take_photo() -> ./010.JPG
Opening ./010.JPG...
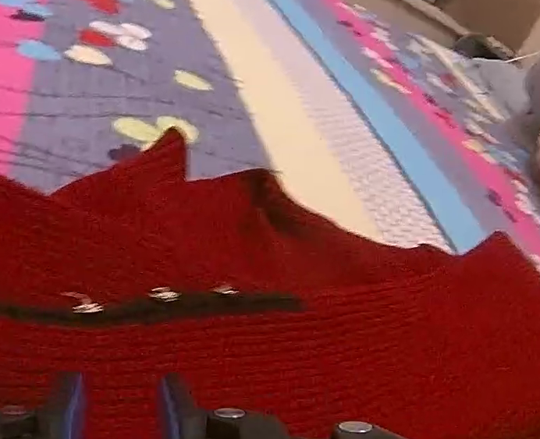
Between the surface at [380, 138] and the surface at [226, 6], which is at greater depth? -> The surface at [226, 6]
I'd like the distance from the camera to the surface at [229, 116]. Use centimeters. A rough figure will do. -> About 52 cm
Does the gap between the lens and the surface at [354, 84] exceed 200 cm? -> No
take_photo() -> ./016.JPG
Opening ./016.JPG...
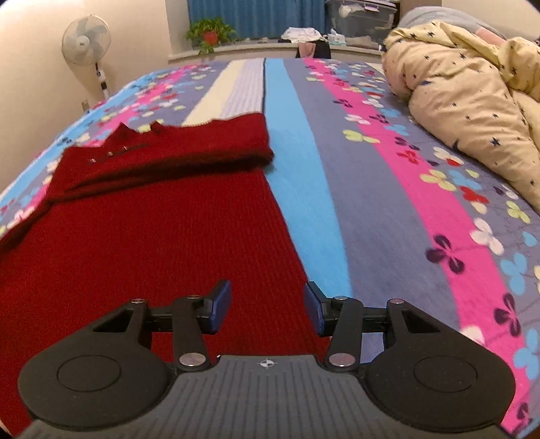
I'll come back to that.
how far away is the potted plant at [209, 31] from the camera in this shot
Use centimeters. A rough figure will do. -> About 166 cm
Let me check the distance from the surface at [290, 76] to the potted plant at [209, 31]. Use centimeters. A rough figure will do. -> About 135 cm
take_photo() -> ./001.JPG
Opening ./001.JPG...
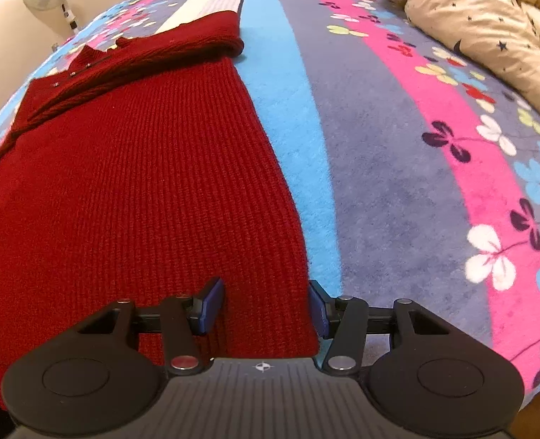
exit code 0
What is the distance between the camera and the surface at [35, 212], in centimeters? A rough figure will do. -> About 18 cm
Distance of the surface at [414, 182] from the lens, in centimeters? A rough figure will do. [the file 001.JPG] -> About 20 cm
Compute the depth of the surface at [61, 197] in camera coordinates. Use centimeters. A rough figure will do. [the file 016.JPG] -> About 34 cm
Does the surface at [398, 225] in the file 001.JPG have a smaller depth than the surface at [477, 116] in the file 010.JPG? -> Yes
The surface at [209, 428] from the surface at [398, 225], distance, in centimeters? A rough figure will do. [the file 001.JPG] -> About 18 cm
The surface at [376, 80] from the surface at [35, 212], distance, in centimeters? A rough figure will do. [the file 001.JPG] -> About 41 cm
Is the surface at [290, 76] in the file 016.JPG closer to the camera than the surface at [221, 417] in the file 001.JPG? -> No
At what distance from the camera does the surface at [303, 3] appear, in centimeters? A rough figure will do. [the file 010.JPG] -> About 116 cm
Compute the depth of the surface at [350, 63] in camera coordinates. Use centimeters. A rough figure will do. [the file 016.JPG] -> About 121 cm
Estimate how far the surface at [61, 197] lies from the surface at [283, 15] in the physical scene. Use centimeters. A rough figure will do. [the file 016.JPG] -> About 252 cm
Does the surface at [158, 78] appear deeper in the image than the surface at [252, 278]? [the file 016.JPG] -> Yes
